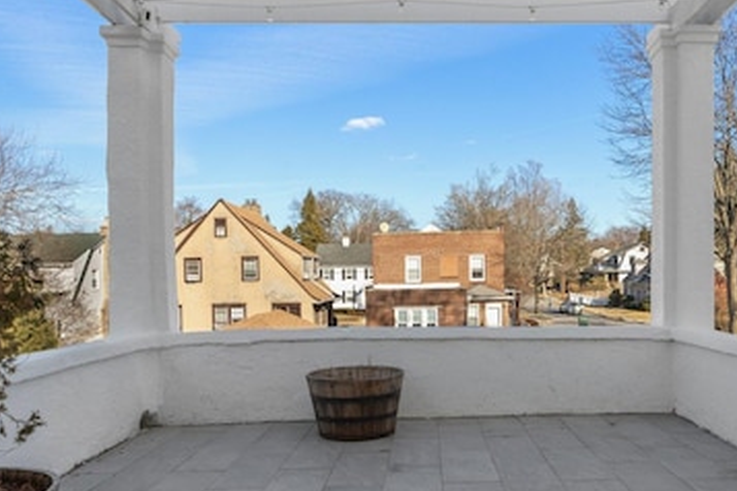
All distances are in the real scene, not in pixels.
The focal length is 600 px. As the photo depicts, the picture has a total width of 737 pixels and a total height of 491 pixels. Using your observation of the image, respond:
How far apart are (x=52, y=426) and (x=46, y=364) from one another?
16.6 inches

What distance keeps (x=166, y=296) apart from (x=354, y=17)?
2.84 m

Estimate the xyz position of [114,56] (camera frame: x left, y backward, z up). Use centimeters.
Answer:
(199, -513, 148)

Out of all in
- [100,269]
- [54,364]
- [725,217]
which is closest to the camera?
[54,364]

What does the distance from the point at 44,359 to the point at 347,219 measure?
34948mm

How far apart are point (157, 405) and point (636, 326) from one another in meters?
4.13

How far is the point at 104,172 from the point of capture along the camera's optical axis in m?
5.09

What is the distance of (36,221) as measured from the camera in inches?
470

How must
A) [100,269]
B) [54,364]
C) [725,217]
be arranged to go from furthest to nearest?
[100,269]
[725,217]
[54,364]

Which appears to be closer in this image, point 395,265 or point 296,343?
point 296,343

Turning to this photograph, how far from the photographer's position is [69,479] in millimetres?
3776

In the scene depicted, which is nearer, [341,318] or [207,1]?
[207,1]

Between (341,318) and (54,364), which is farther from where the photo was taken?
(341,318)

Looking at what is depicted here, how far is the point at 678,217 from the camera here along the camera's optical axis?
191 inches

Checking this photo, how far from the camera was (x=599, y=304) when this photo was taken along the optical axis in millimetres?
37353

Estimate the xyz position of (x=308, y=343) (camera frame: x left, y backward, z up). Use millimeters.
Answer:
(480, -5071, -842)

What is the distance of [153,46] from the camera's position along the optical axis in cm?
526

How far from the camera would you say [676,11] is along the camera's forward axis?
16.4 ft

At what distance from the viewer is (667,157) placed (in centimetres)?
495

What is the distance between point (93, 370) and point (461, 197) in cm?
2198

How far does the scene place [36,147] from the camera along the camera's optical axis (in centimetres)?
1166

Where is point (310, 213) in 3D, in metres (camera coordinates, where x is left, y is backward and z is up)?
(3.58, -40.27, 1.97)

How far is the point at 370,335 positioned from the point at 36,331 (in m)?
2.58
